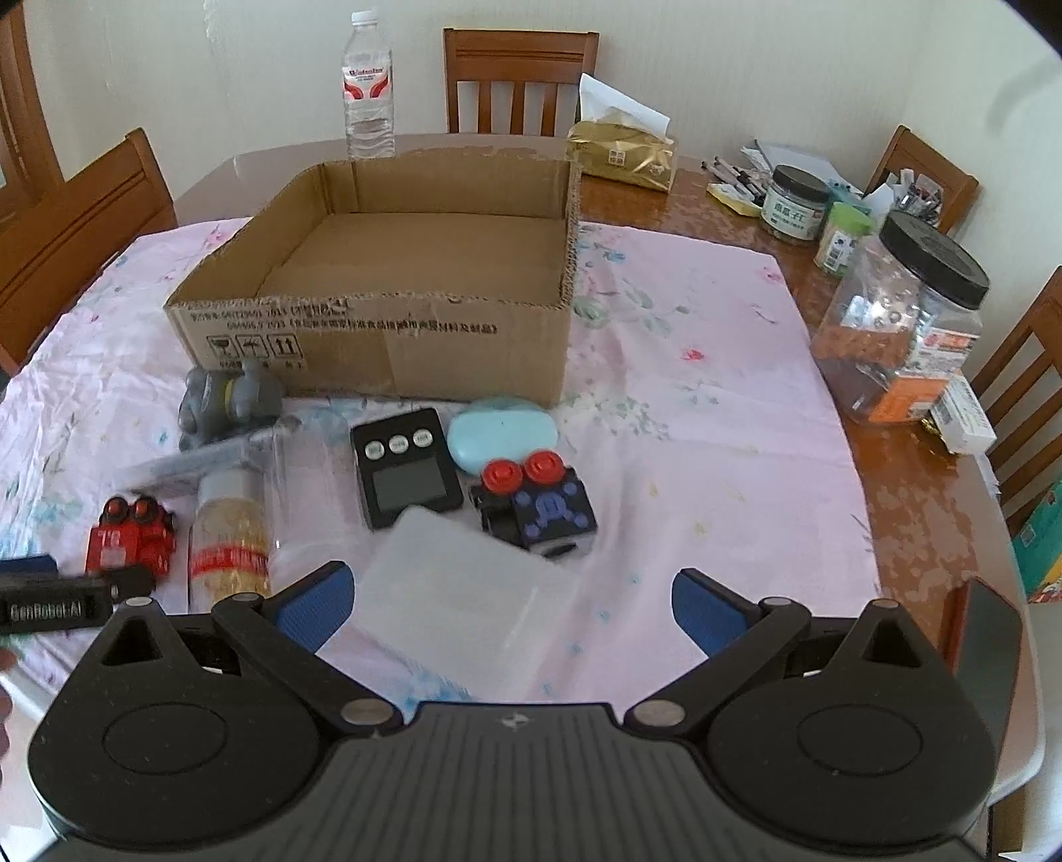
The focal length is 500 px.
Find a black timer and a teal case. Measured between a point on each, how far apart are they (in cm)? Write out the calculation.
Black timer: at (404, 468), depth ≈ 25.9 cm
Teal case: at (502, 431), depth ≈ 25.9 cm
Offset across the image ≈ 5.6 cm
Depth offset = 25.9 - 25.9 = 0.0 cm
Total distance = √(offset across the image² + depth offset²) = √(5.6² + 0.0²) = 5.6 cm
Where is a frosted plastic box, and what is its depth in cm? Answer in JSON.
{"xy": [464, 596], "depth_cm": 18.9}
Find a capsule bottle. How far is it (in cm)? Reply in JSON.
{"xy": [228, 536], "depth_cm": 19.4}
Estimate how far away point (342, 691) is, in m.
0.060
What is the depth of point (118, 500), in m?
0.209
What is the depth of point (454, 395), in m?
0.287
